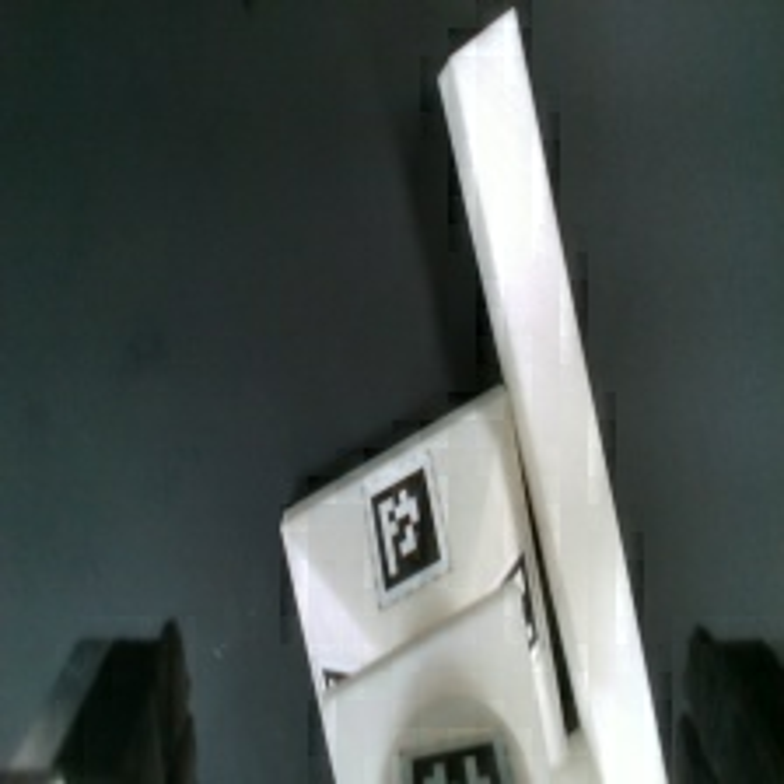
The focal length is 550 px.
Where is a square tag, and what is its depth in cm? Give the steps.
Location: (404, 516)
Endpoints: (368, 535), (441, 524)
Size in pixels = sqrt((441 - 368)**2 + (535 - 524)**2) = 74 px
Physical size ~ 2.5 cm
Depth = focal length * physical size / size in pixels = 550 * 2.5 / 74 = 18.6 cm
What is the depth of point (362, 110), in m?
0.189
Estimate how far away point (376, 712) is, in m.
0.147
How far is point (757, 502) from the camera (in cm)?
21.2
